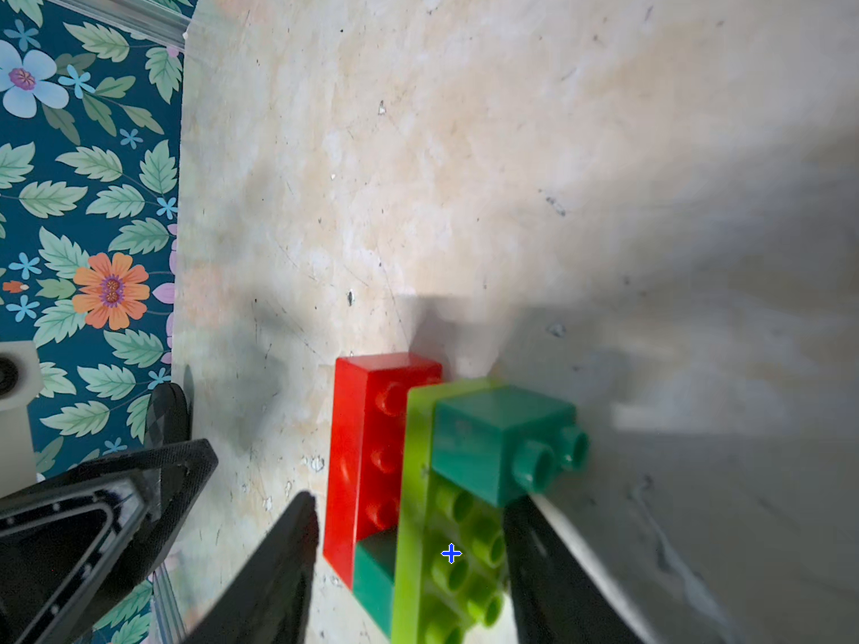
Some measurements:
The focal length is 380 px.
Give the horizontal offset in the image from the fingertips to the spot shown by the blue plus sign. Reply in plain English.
The lateral move that lines the hand up with the spot shown by the blue plus sign is 1.2 cm right.
